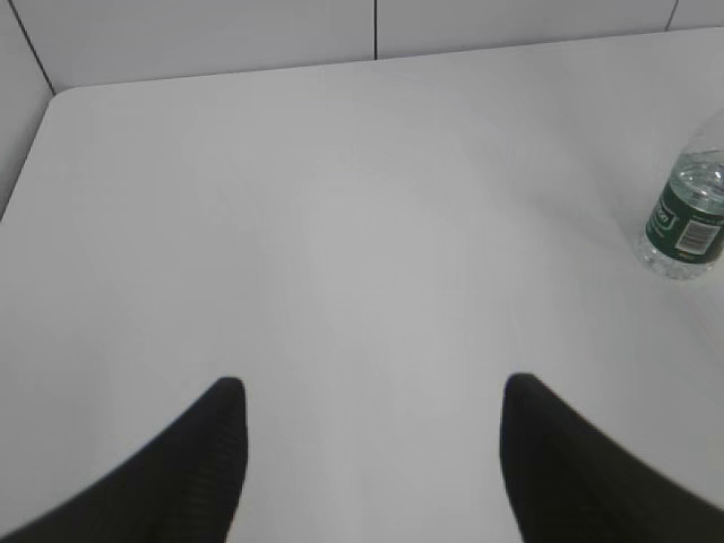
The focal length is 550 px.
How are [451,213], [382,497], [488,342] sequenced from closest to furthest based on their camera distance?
[382,497] → [488,342] → [451,213]

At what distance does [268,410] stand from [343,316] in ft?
0.298

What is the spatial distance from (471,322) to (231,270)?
19.8 cm

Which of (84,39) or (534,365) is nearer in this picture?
(534,365)

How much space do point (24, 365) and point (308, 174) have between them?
284 millimetres

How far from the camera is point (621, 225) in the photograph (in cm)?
48.9

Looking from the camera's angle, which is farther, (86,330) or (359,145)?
(359,145)

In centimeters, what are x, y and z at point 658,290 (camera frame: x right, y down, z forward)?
(23.2, 2.9, 43.9)

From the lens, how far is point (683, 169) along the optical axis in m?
0.423

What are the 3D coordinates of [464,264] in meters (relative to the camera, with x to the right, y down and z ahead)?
(0.085, 0.009, 0.461)

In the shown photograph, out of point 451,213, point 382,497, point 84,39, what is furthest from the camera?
point 84,39

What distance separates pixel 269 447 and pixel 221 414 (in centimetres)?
27.6

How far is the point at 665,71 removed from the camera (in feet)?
2.168

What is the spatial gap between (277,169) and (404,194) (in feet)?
0.425

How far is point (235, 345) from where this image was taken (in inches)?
16.17

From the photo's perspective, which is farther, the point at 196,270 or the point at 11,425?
the point at 196,270

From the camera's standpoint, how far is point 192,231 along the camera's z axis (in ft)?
1.620

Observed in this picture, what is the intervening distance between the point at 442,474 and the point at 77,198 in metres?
0.413

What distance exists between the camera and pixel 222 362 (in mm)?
401

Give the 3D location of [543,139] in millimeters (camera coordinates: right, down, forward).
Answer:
(187, -117, 575)

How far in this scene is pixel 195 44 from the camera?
0.648m

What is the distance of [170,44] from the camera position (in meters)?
0.644

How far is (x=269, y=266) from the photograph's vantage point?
0.463 meters
